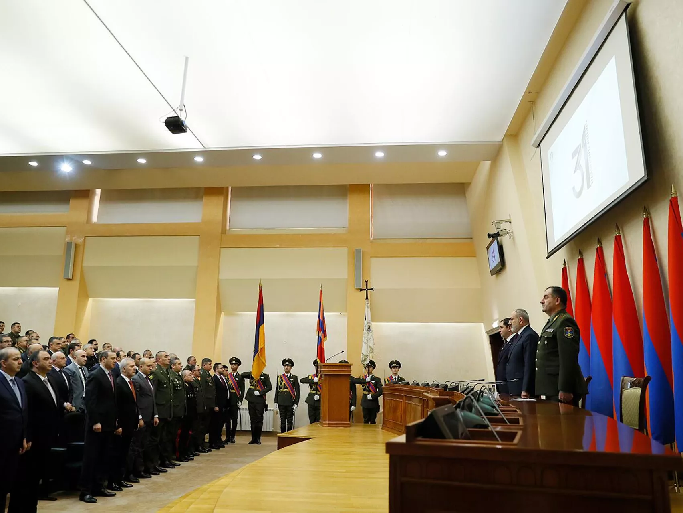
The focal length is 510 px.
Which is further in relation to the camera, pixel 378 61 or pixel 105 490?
pixel 378 61

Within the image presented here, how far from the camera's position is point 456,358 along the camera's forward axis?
10178 millimetres

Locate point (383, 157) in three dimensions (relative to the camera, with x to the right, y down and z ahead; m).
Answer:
(0.65, -1.55, 7.93)

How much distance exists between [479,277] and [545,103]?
4.60 metres

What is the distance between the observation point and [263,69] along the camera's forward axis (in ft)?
19.1

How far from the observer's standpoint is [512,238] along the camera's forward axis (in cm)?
738

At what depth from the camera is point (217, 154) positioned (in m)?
7.91

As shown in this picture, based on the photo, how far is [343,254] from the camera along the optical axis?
10.3 meters

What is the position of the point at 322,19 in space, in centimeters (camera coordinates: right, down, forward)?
(-19, -233, 499)

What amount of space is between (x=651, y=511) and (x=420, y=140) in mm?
6600

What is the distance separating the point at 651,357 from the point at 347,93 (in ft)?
14.4

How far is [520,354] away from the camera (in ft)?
12.9

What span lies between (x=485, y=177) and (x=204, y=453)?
6287 mm

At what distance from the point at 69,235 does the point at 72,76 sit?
18.7ft

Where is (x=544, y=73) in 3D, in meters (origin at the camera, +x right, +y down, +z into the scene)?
(2.37, -2.13, 5.92)

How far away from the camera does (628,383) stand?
9.91ft

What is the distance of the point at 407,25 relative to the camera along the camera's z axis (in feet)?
16.5

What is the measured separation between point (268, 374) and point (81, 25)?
23.2 feet

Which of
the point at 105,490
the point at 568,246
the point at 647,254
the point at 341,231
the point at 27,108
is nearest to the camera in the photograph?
the point at 647,254

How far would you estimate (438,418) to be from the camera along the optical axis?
4.68ft

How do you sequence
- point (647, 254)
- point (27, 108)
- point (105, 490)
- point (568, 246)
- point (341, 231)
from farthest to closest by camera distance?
point (341, 231)
point (27, 108)
point (568, 246)
point (105, 490)
point (647, 254)

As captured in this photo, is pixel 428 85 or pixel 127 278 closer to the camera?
pixel 428 85
